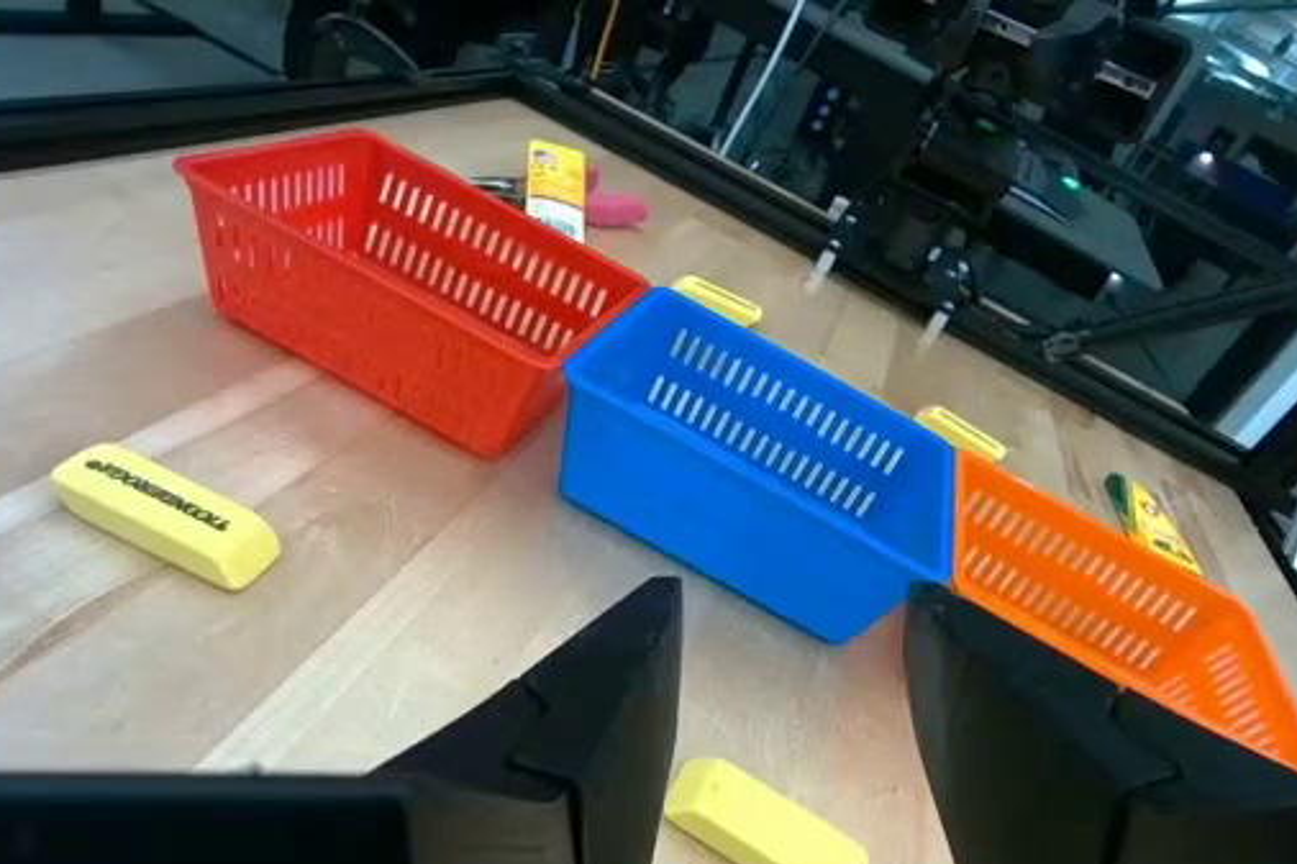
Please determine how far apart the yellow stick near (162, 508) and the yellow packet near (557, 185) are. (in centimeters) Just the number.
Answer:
36.6
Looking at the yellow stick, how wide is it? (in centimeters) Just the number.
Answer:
2.4
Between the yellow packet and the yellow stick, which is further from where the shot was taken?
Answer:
yellow packet
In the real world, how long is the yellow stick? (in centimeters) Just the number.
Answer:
6.3
